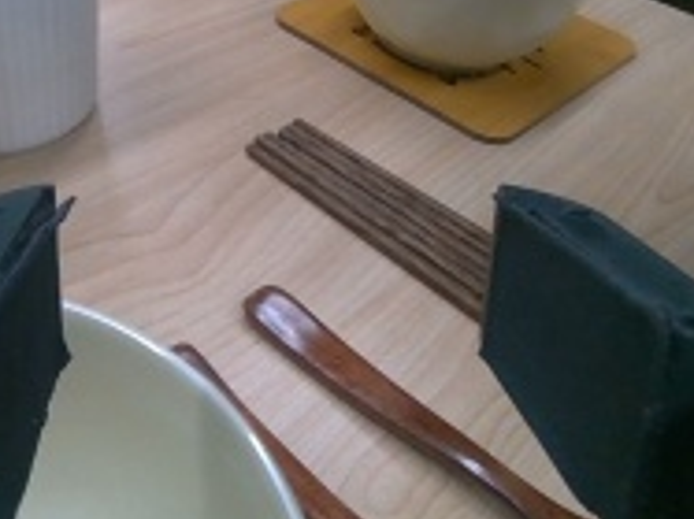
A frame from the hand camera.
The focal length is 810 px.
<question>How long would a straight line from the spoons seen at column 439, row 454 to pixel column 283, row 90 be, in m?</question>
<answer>0.189</answer>
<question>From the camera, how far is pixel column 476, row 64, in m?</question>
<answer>0.377</answer>
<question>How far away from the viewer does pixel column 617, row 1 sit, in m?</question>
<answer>0.485</answer>
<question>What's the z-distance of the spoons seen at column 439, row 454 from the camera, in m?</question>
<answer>0.237</answer>
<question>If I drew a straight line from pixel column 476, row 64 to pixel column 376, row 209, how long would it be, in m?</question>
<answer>0.107</answer>
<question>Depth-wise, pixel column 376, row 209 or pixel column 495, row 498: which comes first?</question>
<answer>pixel column 495, row 498</answer>
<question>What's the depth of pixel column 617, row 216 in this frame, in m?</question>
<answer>0.341</answer>
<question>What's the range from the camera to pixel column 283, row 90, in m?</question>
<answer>0.363</answer>
